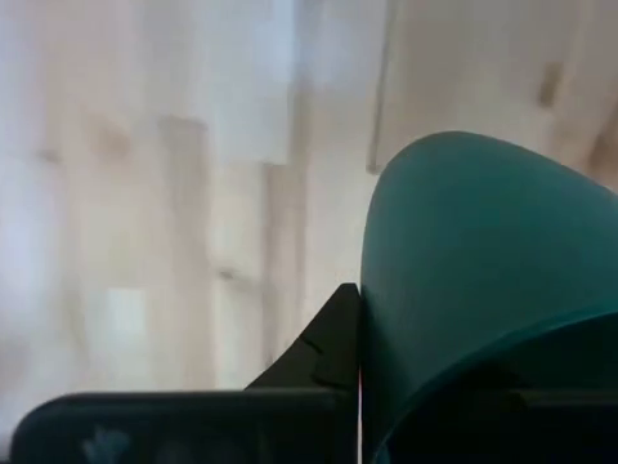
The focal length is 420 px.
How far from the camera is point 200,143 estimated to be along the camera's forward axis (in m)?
0.230

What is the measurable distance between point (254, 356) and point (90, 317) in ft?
0.373

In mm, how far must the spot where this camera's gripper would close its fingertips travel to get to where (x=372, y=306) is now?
20

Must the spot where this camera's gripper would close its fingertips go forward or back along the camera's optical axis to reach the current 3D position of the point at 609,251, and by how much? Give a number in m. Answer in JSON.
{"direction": "back", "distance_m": 0.044}

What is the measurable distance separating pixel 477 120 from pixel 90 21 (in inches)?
7.84

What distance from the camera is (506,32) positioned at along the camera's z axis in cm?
19.0

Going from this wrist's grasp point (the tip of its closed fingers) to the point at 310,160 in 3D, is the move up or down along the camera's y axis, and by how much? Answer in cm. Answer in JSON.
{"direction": "up", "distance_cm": 5.7}

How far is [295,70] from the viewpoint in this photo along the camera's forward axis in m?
0.208

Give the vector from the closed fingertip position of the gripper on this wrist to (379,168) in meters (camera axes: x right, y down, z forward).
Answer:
(0.021, -0.053, 0.115)

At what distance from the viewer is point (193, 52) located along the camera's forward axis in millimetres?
211

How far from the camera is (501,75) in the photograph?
0.649 feet

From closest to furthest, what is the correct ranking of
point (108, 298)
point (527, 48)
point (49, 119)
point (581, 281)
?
point (581, 281), point (527, 48), point (49, 119), point (108, 298)

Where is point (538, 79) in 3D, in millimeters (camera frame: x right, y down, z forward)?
(112, -75, 196)

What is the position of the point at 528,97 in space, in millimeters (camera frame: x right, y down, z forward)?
(109, -67, 200)

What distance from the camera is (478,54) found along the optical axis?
195 mm

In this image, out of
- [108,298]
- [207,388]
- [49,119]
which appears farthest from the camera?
[207,388]

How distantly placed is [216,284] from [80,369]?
136mm

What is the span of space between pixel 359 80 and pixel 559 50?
9.6 cm

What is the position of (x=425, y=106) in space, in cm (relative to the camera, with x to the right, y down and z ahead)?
(5.9, -6.4, 20.8)

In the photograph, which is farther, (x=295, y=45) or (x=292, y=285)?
(x=292, y=285)

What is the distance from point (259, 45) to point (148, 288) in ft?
0.538

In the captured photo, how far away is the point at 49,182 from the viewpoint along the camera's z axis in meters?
0.251

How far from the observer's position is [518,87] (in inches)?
7.82

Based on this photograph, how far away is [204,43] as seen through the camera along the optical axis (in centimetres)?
20.9

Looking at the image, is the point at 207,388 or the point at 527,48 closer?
the point at 527,48

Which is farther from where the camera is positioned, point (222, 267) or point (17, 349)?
point (17, 349)

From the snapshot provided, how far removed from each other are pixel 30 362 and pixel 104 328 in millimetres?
75
